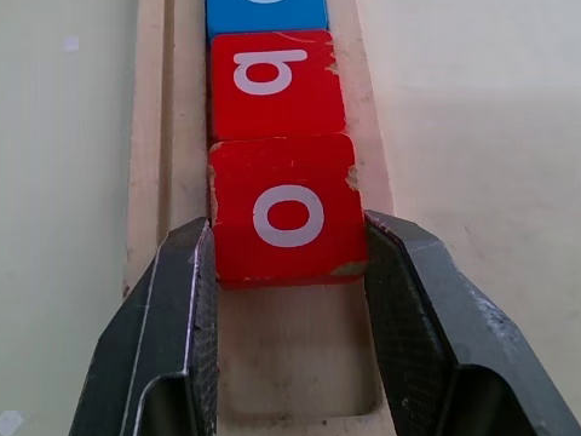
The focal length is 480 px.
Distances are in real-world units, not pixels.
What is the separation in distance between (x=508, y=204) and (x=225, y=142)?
0.07 m

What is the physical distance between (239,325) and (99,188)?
4.8 centimetres

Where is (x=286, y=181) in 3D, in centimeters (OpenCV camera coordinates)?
(-0.1, -0.8, 10.3)

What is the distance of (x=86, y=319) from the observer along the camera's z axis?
102 mm

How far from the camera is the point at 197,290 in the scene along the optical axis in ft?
0.24

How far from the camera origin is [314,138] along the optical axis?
0.11m

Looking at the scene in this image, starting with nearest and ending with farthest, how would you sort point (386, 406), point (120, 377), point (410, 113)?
point (120, 377), point (386, 406), point (410, 113)

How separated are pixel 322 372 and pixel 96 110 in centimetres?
8.5

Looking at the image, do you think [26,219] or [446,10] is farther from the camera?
[446,10]

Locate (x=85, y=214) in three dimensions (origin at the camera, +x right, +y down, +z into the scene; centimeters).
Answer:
(-4.9, -0.1, 11.0)

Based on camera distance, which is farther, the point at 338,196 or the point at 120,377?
the point at 338,196

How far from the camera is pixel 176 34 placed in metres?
0.12

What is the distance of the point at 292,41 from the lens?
0.12 m

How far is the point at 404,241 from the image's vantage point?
8.0 cm

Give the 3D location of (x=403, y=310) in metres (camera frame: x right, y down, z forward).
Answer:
(0.017, 0.014, 0.075)

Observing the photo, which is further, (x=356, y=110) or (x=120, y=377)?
(x=356, y=110)

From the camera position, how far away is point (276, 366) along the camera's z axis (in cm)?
9.9

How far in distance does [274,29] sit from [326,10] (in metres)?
0.01

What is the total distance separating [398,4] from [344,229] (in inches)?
3.08

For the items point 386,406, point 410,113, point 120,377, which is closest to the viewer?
point 120,377

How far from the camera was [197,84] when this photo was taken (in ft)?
0.39

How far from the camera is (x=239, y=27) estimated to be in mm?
119

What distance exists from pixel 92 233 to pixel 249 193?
40 mm
